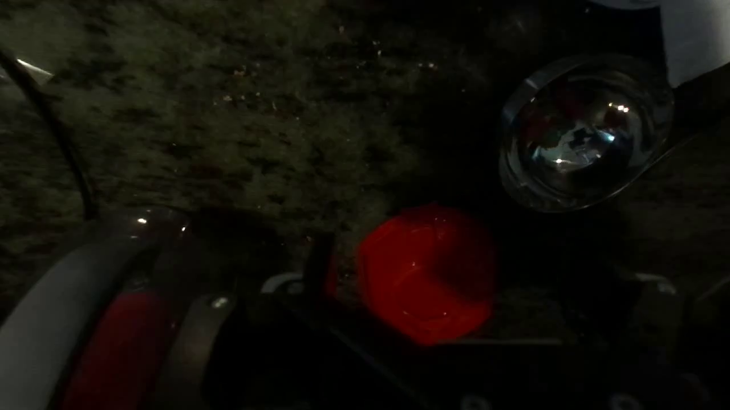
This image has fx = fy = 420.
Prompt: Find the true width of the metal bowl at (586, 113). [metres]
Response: around 0.117 metres

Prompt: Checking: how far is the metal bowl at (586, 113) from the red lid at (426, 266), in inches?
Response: around 7.8 inches

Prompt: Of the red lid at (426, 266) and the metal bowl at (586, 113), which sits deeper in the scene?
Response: the red lid

